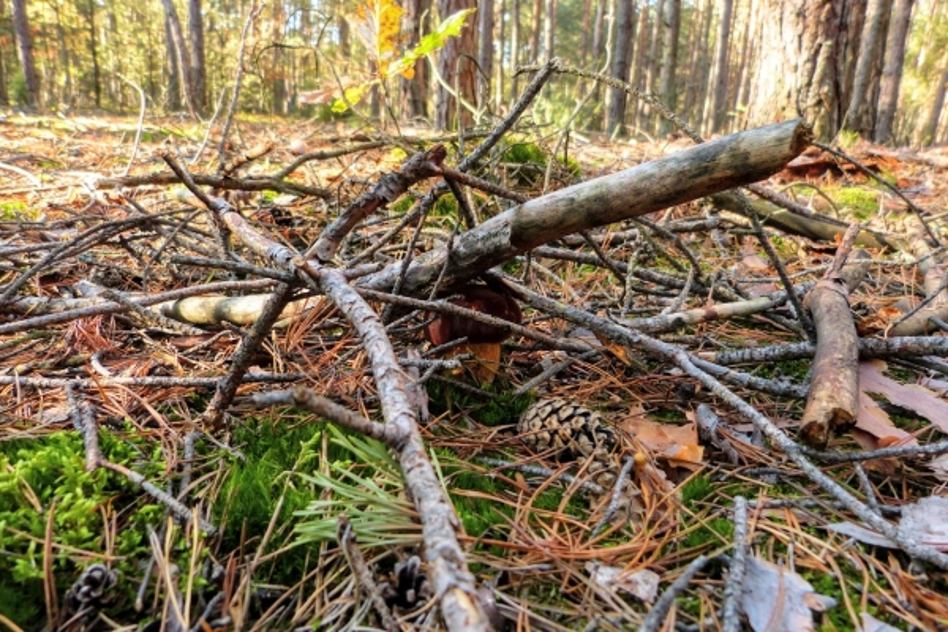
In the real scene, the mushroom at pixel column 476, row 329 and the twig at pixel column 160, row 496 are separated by 19.6 centimetres, point to point.
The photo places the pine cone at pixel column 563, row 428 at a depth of 37.0 centimetres.
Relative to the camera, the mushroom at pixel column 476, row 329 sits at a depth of 41.1 centimetres.
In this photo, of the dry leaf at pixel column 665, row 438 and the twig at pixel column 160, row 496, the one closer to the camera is the twig.
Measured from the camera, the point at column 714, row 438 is 37.5 centimetres away.
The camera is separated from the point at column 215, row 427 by 37.4 centimetres.
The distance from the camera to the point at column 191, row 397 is 41.1 centimetres.
